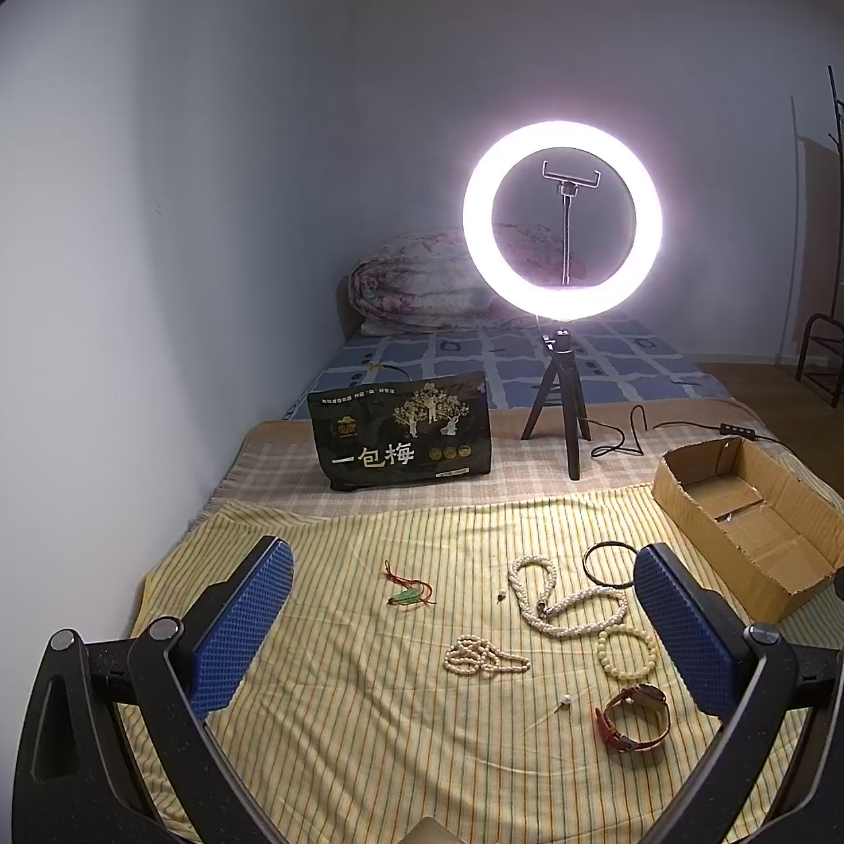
Point to a tripod, then give the depth in millimeters. Don't guess: give 'NOT_FOUND' if it isn't shown.
(563, 373), 555mm
Where in the image do you see the black snack bag, and how far from the camera (in millimeters)? Don't guess: give 'NOT_FOUND' if it isn't shown.
(400, 431), 546mm
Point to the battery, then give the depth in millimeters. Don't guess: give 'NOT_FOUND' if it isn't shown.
NOT_FOUND
